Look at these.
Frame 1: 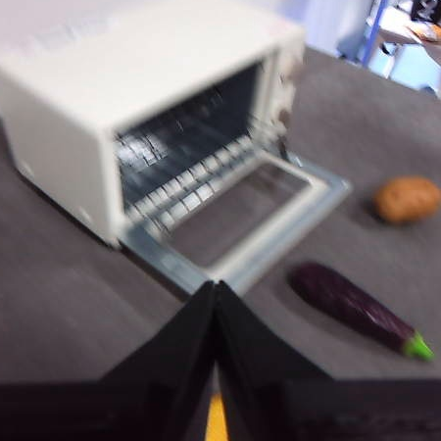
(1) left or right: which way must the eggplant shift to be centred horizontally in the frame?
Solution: left
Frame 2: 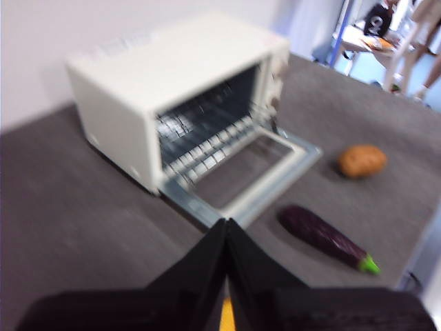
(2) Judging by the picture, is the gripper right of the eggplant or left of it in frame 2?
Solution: left
